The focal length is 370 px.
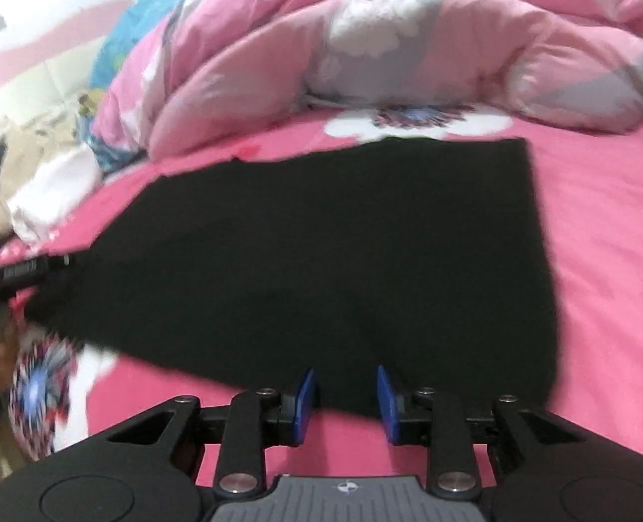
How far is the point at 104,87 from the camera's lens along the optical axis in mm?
779

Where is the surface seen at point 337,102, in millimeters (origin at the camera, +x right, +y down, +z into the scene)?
(20, -231, 517)

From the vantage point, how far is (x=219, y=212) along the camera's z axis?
0.342m

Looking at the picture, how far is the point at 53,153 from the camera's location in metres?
0.617

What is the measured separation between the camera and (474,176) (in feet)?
0.876

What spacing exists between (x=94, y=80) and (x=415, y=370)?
1052mm

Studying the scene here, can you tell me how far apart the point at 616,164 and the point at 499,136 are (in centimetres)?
12.8

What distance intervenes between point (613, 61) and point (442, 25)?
20.5 cm

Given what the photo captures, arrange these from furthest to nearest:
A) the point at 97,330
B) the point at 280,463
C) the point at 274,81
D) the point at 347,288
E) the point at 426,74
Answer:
1. the point at 274,81
2. the point at 426,74
3. the point at 97,330
4. the point at 347,288
5. the point at 280,463

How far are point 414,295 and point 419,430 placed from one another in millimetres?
112

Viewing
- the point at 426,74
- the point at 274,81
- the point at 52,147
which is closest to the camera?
the point at 426,74

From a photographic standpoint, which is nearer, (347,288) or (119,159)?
(347,288)

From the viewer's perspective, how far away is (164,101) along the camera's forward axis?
1.805 feet

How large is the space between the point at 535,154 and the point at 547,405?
0.260 m

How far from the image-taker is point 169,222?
1.176ft

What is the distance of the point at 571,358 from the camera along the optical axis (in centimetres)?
13.5

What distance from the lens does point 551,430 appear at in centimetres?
6.8

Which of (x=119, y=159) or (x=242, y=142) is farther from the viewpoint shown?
(x=119, y=159)

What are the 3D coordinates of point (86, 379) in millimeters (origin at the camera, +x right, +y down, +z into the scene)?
(-164, 78, 215)

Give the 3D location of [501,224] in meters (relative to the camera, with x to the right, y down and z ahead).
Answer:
(0.112, -0.024, 0.217)

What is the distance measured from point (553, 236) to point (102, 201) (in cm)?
59.9

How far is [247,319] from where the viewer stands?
0.214 metres
